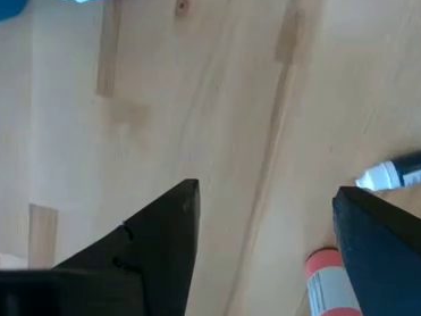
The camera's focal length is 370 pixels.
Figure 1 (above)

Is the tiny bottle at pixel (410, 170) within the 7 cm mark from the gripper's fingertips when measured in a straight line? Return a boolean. False
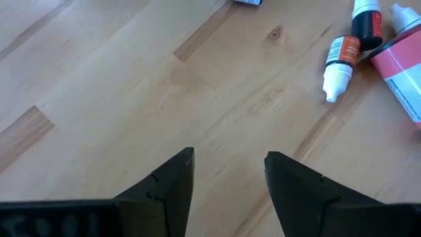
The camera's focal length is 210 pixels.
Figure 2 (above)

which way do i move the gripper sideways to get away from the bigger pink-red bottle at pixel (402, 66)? Left.
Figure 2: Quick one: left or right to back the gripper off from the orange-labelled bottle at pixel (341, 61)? Left.
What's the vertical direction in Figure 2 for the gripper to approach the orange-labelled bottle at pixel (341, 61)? Up.
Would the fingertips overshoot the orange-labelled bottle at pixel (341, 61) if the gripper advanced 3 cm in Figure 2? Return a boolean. False
